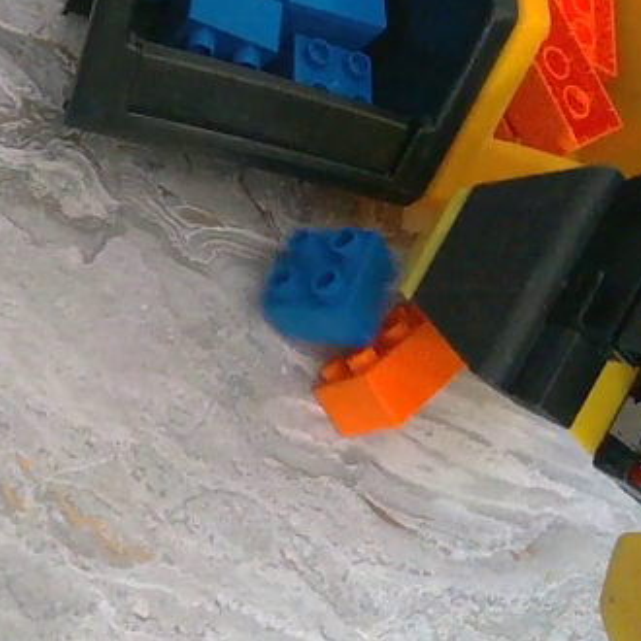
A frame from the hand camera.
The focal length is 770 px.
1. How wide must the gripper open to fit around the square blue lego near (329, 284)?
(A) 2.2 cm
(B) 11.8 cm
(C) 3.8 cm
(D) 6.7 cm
(C) 3.8 cm
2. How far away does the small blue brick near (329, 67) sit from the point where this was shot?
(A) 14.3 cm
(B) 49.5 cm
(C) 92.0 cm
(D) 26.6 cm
(D) 26.6 cm
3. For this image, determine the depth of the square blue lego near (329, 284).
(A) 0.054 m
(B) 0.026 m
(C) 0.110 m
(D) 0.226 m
(D) 0.226 m
